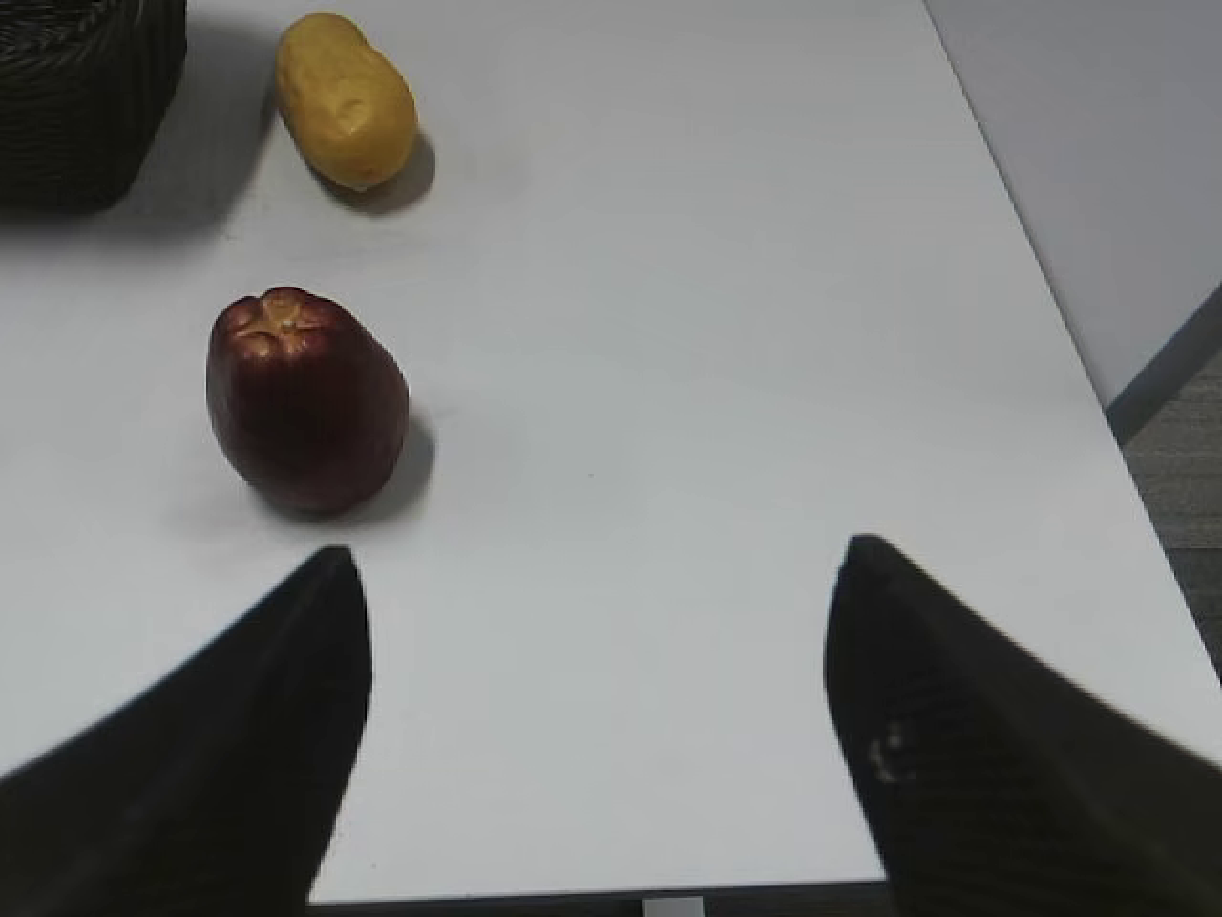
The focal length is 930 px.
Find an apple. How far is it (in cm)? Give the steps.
Position in the image: (308, 396)
Endpoints: (219, 318), (384, 482)
Apparent size = sqrt((384 - 219)^2 + (482 - 318)^2) = 233 px
Real size ≈ 8.5 cm
Distance = focal length * real size / apparent size = 930 * 8.5 / 233 = 33.9 cm
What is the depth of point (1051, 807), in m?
0.071
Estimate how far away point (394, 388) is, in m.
0.365
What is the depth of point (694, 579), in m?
0.365
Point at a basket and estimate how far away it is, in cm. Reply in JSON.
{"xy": [90, 67], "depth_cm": 40.4}
